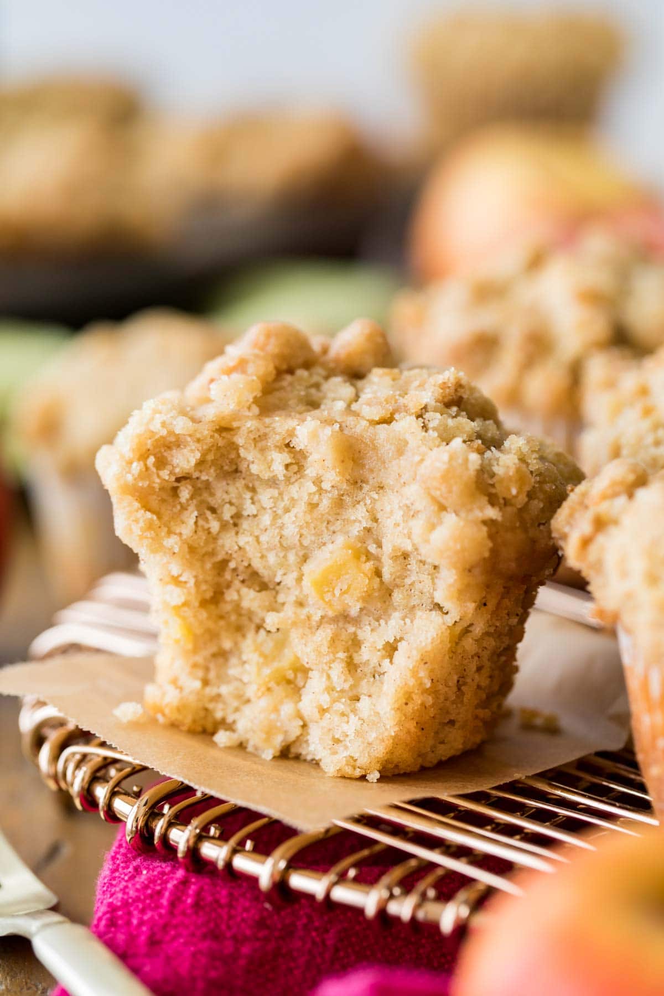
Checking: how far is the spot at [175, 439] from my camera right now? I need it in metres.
Close to 0.249 metres.

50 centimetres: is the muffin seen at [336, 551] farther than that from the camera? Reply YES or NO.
NO

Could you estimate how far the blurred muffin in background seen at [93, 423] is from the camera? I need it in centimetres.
38.3 centimetres.

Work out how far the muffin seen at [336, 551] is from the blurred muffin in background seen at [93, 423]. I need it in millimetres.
Around 149 millimetres, point to point.

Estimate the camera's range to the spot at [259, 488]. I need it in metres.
0.253 metres from the camera.

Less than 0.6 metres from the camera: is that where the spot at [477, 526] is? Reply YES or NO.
YES

